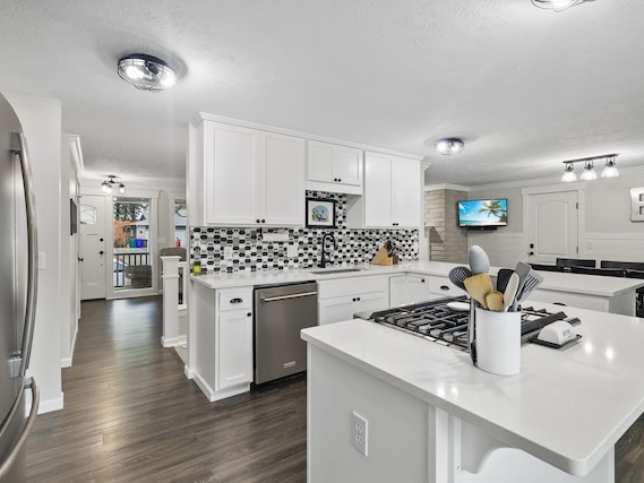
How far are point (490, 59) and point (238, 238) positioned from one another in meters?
2.41

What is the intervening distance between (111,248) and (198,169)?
472 cm

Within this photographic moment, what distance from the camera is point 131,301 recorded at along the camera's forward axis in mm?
6260

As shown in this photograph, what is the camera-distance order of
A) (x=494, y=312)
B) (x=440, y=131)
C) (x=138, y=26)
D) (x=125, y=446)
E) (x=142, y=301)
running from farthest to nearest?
1. (x=142, y=301)
2. (x=440, y=131)
3. (x=125, y=446)
4. (x=138, y=26)
5. (x=494, y=312)

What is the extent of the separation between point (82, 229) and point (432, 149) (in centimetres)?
624

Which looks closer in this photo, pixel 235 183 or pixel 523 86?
pixel 523 86

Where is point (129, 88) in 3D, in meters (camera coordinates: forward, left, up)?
(2.26, 1.27, 1.01)

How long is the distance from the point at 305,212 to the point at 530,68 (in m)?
2.12

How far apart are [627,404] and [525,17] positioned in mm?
1590

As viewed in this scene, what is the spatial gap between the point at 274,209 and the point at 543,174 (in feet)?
15.7

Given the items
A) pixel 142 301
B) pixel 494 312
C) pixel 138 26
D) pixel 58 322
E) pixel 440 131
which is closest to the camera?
pixel 494 312

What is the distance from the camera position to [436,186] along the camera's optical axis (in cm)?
672

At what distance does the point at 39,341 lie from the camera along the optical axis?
95.4 inches

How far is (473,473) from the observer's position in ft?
2.69

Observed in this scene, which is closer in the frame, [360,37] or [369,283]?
[360,37]

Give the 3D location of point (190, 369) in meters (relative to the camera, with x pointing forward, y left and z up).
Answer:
(2.92, 1.12, -1.09)

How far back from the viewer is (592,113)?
2.69 m

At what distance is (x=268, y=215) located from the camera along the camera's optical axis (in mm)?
3090

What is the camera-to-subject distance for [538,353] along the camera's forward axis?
3.35ft

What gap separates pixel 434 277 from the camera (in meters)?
3.35

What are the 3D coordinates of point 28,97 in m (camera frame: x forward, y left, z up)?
(2.35, 2.00, 0.98)

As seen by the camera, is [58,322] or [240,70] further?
[58,322]

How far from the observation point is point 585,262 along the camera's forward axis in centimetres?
463
